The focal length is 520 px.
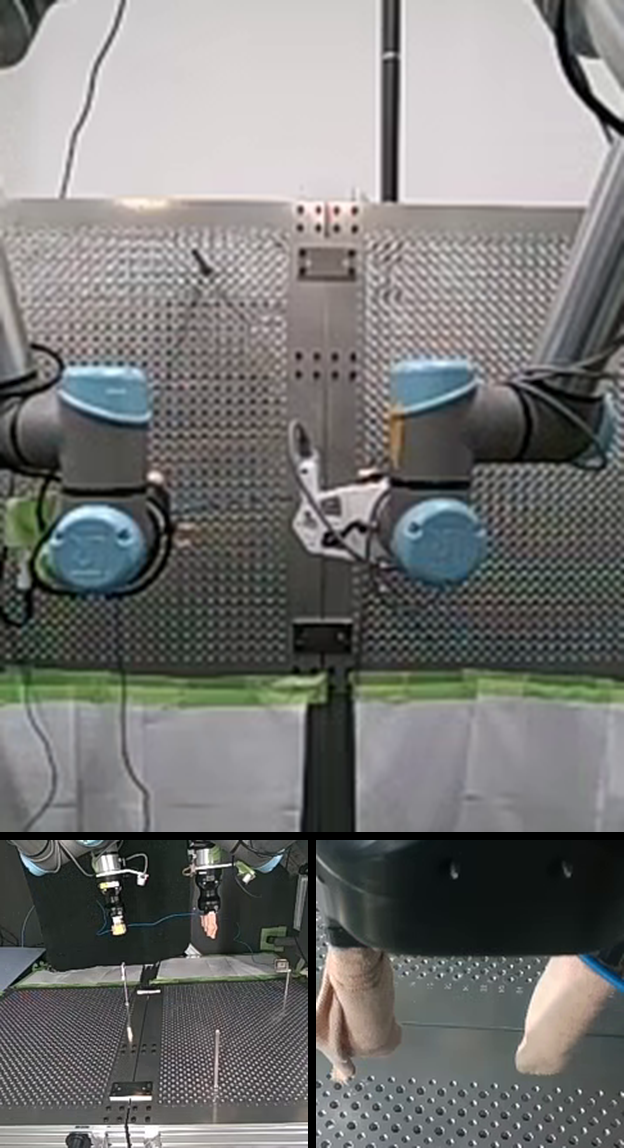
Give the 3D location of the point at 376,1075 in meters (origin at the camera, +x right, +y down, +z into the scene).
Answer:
(-0.091, 0.079, 0.500)

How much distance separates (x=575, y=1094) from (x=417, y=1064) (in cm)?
15.4

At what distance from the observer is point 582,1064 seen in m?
0.523

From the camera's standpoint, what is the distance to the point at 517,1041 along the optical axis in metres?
0.537

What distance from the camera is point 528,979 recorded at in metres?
0.592

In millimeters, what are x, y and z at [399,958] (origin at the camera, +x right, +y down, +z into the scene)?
(-83, -41, 602)

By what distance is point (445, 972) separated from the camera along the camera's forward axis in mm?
592

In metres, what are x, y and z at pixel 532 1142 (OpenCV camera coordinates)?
(0.055, 0.132, 0.466)

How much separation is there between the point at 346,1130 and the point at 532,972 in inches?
10.72

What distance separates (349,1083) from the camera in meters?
0.491

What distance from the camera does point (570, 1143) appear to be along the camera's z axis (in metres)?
0.468

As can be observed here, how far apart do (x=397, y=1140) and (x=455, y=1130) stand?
0.174ft

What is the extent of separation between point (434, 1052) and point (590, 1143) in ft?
0.553

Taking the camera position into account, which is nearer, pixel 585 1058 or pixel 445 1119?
pixel 445 1119

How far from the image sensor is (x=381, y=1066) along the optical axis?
0.506m

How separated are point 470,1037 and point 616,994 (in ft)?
0.565

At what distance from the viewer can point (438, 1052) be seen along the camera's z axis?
1.710ft

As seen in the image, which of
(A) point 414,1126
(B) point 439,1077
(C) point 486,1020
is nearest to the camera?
(A) point 414,1126

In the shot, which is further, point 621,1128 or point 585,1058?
point 585,1058

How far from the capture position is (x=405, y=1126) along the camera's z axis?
467 mm

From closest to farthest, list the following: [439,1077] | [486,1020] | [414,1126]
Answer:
[414,1126], [439,1077], [486,1020]

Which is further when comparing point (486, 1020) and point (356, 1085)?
point (486, 1020)

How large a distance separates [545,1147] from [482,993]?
185mm
